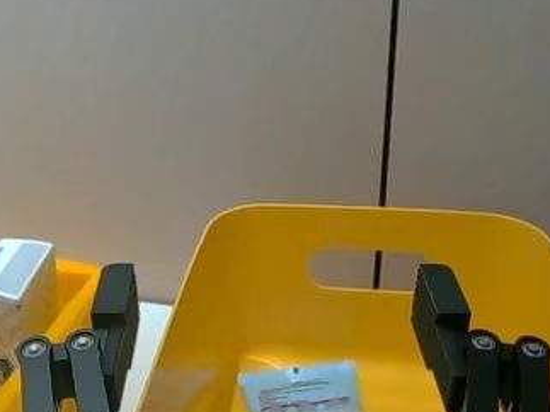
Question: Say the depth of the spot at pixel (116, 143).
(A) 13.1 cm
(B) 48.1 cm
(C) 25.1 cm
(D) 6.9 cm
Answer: B

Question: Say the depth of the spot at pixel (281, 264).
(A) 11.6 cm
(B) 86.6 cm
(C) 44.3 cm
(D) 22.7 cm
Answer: C

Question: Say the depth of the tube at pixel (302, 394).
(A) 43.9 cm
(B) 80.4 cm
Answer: A

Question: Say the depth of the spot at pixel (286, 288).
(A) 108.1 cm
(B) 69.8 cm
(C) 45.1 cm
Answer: C

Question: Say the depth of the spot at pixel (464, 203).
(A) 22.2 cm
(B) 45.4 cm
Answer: B

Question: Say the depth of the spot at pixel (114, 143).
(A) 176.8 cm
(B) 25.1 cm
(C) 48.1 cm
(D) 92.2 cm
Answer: C

